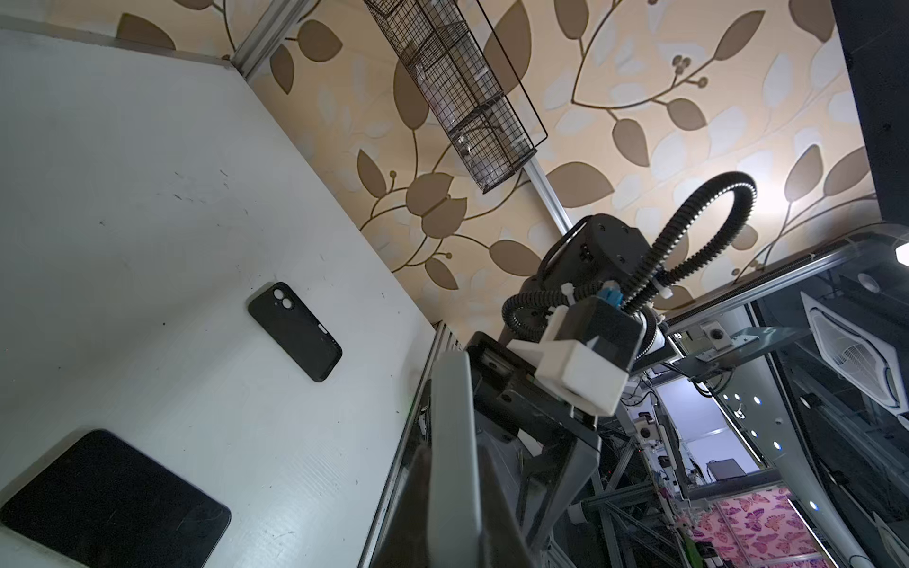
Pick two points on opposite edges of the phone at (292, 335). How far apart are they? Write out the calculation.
True size ≈ 7.0 cm
Opposite edges: (281, 346), (314, 315)
Apparent size = √((314 - 281)² + (346 - 315)²) = 45 px
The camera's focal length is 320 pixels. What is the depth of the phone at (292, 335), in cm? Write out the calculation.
Depth = focal length · true size / apparent size = 320 · 7.0 / 45 = 49.8 cm
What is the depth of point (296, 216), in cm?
60.4
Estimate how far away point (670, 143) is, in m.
0.645
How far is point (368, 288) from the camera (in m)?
0.688
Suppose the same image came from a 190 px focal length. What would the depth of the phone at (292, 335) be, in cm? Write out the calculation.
Depth = focal length · true size / apparent size = 190 · 7.0 / 45 = 29.6 cm
